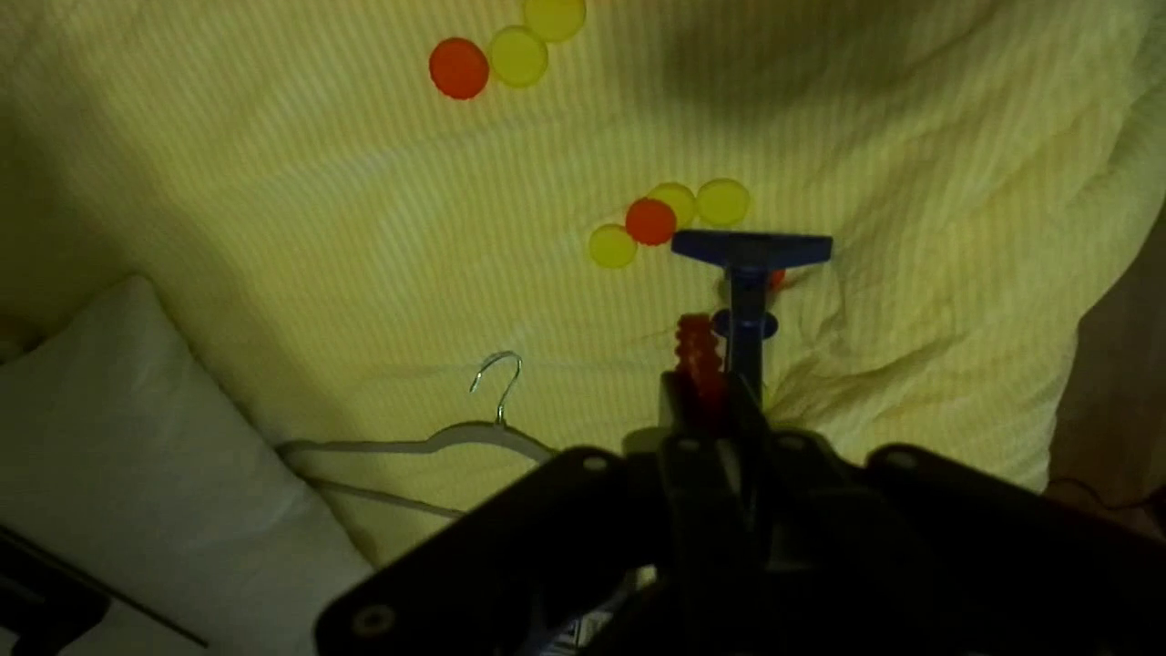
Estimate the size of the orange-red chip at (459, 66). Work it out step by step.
Actual size ≈ 3.2 cm
Endpoints: (438, 88), (478, 48)
Size in the image = √((478 − 438)² + (88 − 48)²) = 57 px
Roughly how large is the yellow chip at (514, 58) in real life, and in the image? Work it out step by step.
Actual size ≈ 3.0 cm
Endpoints: (497, 76), (536, 37)
Size in the image = √((536 − 497)² + (76 − 37)²) = 55 px
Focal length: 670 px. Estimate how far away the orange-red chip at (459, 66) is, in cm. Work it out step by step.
Distance = focal length × actual size / size in the image = 670 × 3.2 / 57 = 37.6 cm
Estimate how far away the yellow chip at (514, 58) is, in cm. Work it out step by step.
Distance = focal length × actual size / size in the image = 670 × 3.0 / 55 = 36.5 cm
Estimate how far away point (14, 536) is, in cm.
47.1
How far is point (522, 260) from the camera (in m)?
0.452
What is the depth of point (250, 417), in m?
0.588
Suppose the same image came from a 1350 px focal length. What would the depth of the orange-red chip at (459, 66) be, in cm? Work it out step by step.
Distance = focal length × actual size / size in the image = 1350 × 3.2 / 57 = 75.8 cm
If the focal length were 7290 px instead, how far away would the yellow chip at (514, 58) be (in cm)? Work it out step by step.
Distance = focal length × actual size / size in the image = 7290 × 3.0 / 55 = 397.6 cm
